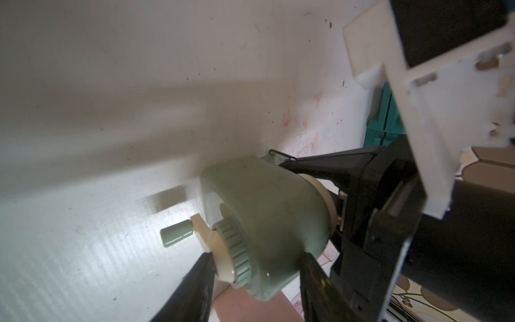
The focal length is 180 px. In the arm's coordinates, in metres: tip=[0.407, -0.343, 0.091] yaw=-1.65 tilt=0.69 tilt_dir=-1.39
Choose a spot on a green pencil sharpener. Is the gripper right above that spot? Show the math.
Green pencil sharpener: pixel (264, 223)
Spot straight below the gripper: (257, 262)
Offset right in the image: about 0.004 m
Offset up in the image: about 0.021 m
Image right, in the arm's axes = (cos(yaw), sin(yaw)) = (cos(-1.65), sin(-1.65)) = (-0.079, -0.997)
Image up, in the arm's axes = (-sin(yaw), cos(yaw)) = (0.997, -0.079)
Move = offset right * image right + offset up * image up = 0.004 * (-0.079, -0.997) + 0.021 * (0.997, -0.079) = (0.021, -0.006) m
Goal = tip + move = (0.407, -0.343) + (0.021, -0.006) = (0.428, -0.349) m
Length of the move = sqrt(0.021^2 + (-0.006)^2) = 0.022 m
Lined up (within 0.02 m)? 0.022 >= 0.02, so no
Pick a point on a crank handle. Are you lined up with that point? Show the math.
Crank handle: pixel (175, 232)
Spot straight below the gripper: (257, 262)
Offset right in the image: about -0.027 m
Offset up in the image: about 0.001 m
Image right, in the arm's axes = (cos(yaw), sin(yaw)) = (cos(-1.65), sin(-1.65)) = (-0.079, -0.997)
Image up, in the arm's axes = (-sin(yaw), cos(yaw)) = (0.997, -0.079)
Move = offset right * image right + offset up * image up = -0.027 * (-0.079, -0.997) + 0.001 * (0.997, -0.079) = (0.003, 0.027) m
Goal = tip + move = (0.407, -0.343) + (0.003, 0.027) = (0.410, -0.316) m
Length of the move = sqrt(0.003^2 + 0.027^2) = 0.027 m
Lined up (within 0.02 m)? 0.027 >= 0.02, so no
